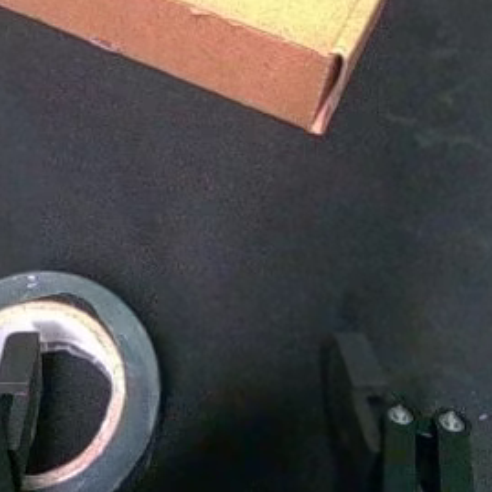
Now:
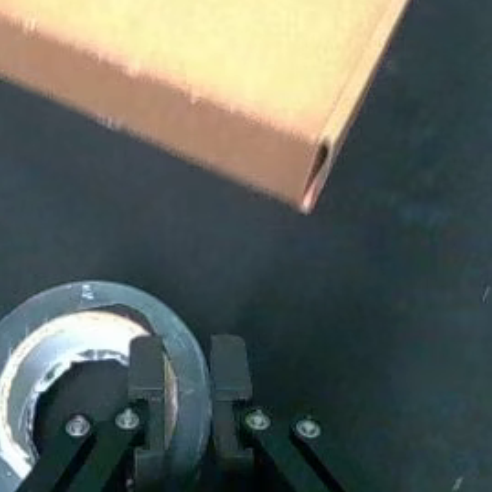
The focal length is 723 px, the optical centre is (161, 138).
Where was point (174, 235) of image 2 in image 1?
[175, 163]
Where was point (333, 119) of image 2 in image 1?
[347, 34]
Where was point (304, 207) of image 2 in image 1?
[316, 128]
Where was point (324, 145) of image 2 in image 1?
[337, 59]
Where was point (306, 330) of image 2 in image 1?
[318, 260]
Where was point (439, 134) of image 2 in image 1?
[459, 52]
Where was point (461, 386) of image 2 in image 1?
[486, 316]
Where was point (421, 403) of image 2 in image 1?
[443, 334]
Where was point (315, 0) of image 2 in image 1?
out of view
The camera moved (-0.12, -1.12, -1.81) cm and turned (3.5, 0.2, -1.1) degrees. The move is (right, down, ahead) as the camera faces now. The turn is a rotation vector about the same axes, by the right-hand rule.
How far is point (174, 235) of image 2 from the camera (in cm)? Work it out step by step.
In image 1: (175, 163)
Lens distortion: small
With the camera's turn undone = (175, 163) rotated by (-3.5, -0.2, 1.1) degrees = (172, 208)
Shift in y = 208 - 235 = -27 px
Pixels from centre = 208 - 138 = 70 px
Depth = (focal length * move down - pixels from centre * move ahead) / shift = (723 * (-1.12) - 70 * (-1.81)) / (-27) = (-809.76 - (-126.7)) / (-27) = -683.06 / (-27) = 25.3 cm
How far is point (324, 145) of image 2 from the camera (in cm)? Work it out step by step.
In image 1: (337, 59)
Lens distortion: small
With the camera's turn undone = (337, 59) rotated by (-3.5, -0.2, 1.1) degrees = (335, 107)
Shift in y = 107 - 145 = -38 px
Pixels from centre = 107 - 138 = -31 px
Depth = (focal length * move down - pixels from centre * move ahead) / shift = (723 * (-1.12) - (-31) * (-1.81)) / (-38) = (-809.76 - 56.11) / (-38) = -865.87 / (-38) = 22.8 cm
